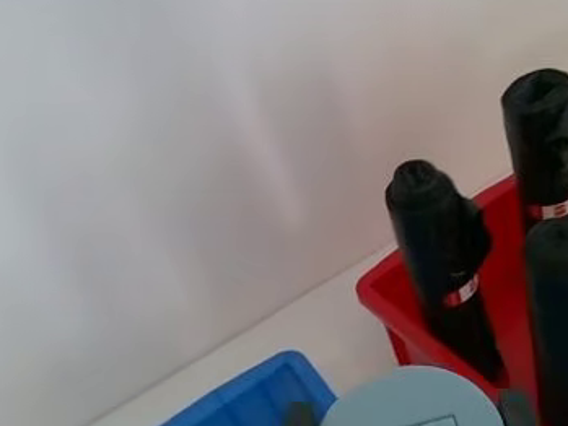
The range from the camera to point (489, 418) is 16 centimeters.
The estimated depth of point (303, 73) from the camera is 45 centimeters.
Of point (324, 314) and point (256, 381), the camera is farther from point (324, 314).
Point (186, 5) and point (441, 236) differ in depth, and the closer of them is point (441, 236).
